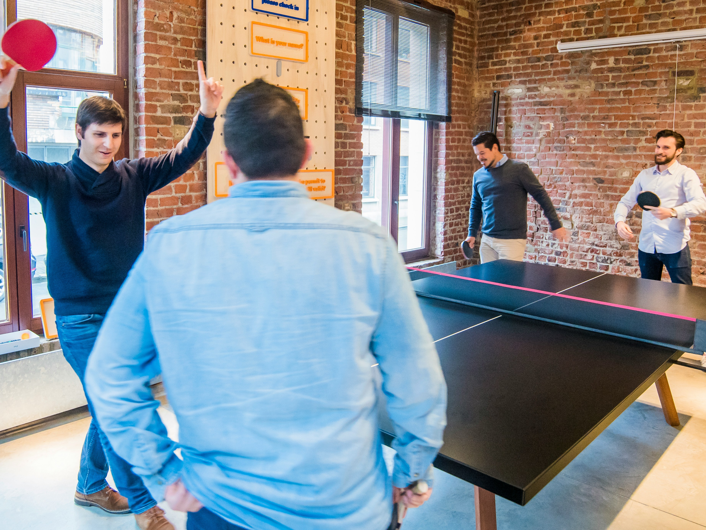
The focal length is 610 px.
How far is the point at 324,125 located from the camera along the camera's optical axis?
4592 mm

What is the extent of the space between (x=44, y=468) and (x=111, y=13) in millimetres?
2495

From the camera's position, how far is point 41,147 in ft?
11.1

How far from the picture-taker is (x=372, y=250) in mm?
1038

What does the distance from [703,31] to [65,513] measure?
5.34m

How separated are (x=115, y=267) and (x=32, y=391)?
146 centimetres

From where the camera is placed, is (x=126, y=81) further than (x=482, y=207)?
No

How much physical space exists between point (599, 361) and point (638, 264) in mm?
3353

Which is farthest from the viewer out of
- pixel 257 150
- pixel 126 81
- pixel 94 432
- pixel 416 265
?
pixel 416 265

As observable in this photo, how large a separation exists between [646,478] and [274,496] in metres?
2.48

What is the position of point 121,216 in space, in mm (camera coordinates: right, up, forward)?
(-884, 186, 2348)

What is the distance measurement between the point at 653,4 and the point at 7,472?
563 cm

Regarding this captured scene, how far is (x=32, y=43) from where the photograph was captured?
6.49 ft

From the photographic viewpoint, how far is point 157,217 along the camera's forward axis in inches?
144

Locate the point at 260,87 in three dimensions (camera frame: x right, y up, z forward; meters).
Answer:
(-0.16, 0.31, 1.07)

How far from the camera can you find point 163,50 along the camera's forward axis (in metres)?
3.59

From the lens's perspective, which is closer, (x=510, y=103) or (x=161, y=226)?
(x=161, y=226)

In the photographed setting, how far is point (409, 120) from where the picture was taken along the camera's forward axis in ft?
19.1

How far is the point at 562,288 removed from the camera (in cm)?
337

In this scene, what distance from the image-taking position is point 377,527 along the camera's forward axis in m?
1.09

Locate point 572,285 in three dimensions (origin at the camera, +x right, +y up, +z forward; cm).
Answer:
(126, -12, 349)

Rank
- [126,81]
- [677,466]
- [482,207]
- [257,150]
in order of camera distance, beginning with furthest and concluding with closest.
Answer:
[482,207] > [126,81] > [677,466] > [257,150]

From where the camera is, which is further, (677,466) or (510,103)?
(510,103)
